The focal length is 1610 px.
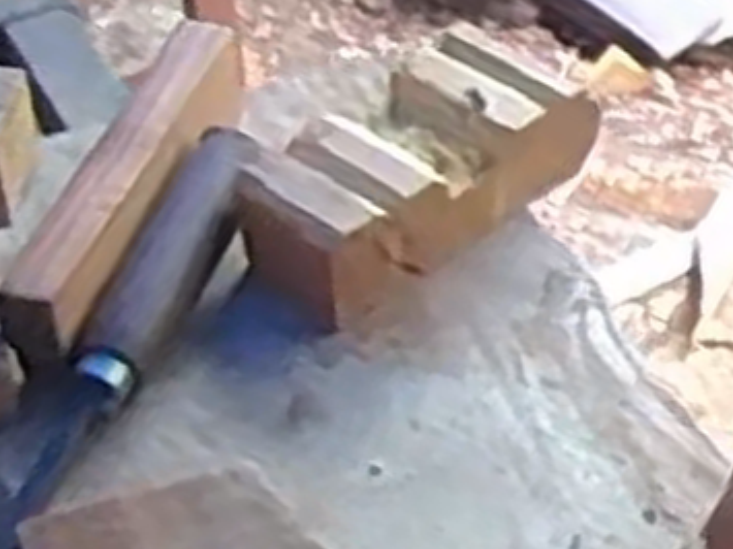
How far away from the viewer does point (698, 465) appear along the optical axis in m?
0.564

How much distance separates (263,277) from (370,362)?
0.222 feet

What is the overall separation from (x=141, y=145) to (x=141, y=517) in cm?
17.0

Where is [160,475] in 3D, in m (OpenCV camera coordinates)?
(-0.073, 0.071, 0.562)

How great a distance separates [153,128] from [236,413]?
0.424 ft

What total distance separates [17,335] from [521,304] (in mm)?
195

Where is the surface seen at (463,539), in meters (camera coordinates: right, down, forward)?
(0.033, 0.091, 0.549)

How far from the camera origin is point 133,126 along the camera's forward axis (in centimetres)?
64.8

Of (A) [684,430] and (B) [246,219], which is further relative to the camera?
(B) [246,219]

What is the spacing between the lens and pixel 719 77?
192.0cm

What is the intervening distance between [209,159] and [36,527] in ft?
0.592

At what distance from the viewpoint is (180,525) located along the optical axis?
21.03 inches

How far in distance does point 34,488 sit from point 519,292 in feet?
0.680

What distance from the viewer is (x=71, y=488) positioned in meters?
0.564

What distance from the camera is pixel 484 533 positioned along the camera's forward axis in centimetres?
55.0

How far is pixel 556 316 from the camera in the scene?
2.069 feet

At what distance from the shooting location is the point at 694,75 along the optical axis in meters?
1.929

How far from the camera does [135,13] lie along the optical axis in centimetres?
213.9

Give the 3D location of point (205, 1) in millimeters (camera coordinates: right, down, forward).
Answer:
(-160, -272, 1610)

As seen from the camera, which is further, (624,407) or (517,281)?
(517,281)

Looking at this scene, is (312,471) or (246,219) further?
(246,219)
